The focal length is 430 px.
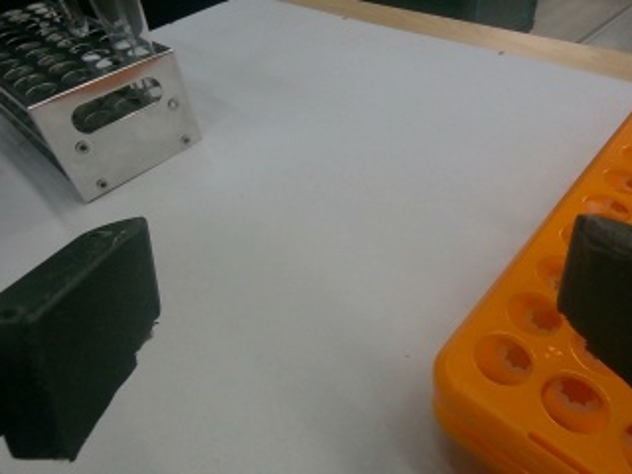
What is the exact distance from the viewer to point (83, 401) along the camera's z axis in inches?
2.66

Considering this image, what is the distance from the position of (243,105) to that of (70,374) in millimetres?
347

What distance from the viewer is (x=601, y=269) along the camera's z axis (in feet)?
0.246

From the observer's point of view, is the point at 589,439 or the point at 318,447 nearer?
the point at 589,439

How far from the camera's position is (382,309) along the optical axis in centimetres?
21.4

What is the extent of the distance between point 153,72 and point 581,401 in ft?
1.002

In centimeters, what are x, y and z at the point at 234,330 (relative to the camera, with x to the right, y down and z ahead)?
(-4.1, 4.7, 21.6)

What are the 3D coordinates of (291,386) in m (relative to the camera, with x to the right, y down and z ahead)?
(-0.011, 0.066, 0.191)

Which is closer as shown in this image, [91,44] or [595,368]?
[595,368]

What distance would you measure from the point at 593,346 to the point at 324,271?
0.537 feet

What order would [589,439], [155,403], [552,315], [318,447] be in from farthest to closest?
1. [155,403]
2. [318,447]
3. [552,315]
4. [589,439]

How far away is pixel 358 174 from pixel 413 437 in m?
0.174

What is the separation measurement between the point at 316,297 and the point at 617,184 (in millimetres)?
150

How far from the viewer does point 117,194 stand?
31.0 centimetres

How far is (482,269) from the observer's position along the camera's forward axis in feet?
0.730

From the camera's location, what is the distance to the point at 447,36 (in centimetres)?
47.8

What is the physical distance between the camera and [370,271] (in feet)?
0.760

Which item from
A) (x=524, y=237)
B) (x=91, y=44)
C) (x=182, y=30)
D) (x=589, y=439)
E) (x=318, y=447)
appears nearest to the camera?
(x=589, y=439)

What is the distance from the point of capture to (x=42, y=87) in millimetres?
275

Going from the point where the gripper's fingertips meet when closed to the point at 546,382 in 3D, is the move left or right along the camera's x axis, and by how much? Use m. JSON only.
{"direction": "right", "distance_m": 0.059}

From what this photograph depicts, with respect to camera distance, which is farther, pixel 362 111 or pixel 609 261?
pixel 362 111

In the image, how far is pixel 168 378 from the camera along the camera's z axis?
0.662 feet

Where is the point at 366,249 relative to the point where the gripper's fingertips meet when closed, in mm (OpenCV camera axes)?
(17, 1, 132)

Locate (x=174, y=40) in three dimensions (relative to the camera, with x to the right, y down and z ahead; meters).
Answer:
(-0.170, -0.236, 0.518)

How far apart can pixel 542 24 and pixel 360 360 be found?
7.972ft

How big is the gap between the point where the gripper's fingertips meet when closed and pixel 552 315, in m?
0.081

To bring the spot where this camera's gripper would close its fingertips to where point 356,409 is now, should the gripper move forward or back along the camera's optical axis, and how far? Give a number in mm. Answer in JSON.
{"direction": "forward", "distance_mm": 68}
